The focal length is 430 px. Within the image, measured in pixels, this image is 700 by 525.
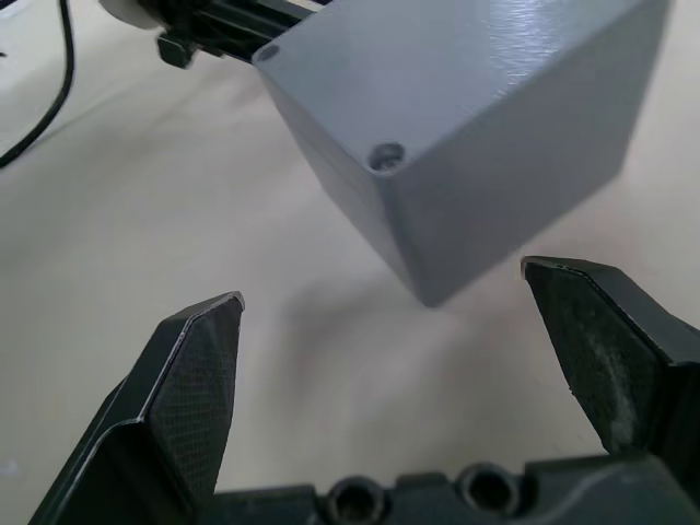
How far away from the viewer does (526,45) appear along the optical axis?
9.6cm

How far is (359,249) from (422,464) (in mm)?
74

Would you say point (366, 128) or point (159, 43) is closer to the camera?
point (366, 128)

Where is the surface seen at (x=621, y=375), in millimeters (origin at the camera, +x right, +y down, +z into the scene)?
(43, 18, 67)

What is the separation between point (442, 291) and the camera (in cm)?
13.1

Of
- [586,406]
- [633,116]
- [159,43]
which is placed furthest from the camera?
[159,43]

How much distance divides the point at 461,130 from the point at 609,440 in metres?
0.06

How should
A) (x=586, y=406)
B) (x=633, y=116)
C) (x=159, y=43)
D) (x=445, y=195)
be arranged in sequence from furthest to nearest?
1. (x=159, y=43)
2. (x=633, y=116)
3. (x=445, y=195)
4. (x=586, y=406)

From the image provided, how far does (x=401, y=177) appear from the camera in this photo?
0.293 ft

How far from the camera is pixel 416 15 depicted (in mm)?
114

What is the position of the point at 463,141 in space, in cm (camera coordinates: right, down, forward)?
(2.4, -2.6, 9.2)

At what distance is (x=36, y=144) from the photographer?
0.25 meters

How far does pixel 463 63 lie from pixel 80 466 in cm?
10.4

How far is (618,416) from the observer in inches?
2.72

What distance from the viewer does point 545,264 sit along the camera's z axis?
0.312ft

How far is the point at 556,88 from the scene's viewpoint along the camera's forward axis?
3.81 inches

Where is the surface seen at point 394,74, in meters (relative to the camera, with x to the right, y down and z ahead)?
(0.011, -0.045, 0.103)

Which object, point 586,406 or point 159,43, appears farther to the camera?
point 159,43

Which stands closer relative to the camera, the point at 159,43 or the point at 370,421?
the point at 370,421

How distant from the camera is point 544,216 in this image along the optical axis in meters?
0.14

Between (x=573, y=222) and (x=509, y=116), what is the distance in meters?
0.07

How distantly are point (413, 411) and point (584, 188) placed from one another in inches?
3.56
